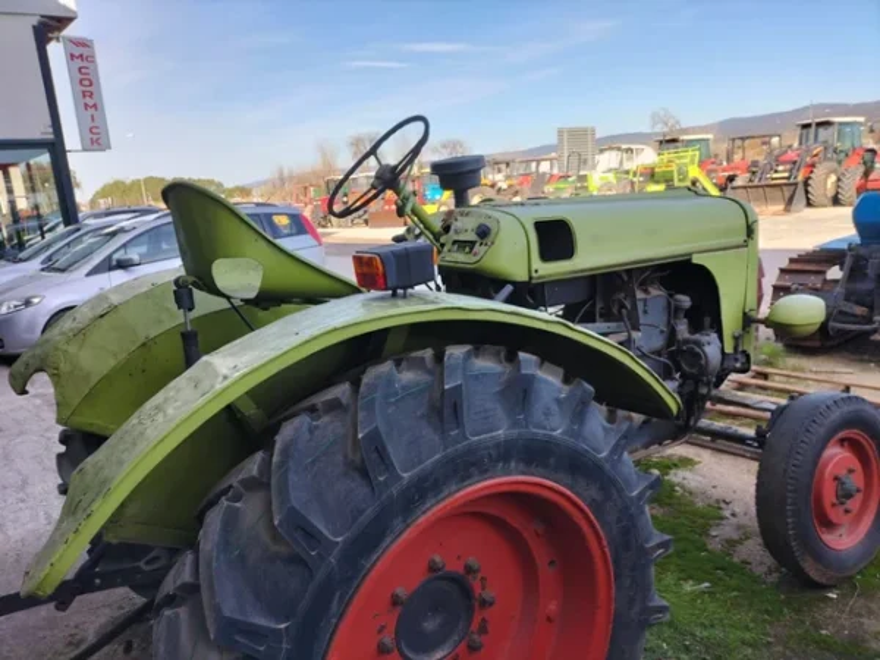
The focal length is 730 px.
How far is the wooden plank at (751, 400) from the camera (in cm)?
337.9
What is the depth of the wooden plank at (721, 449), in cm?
363.1
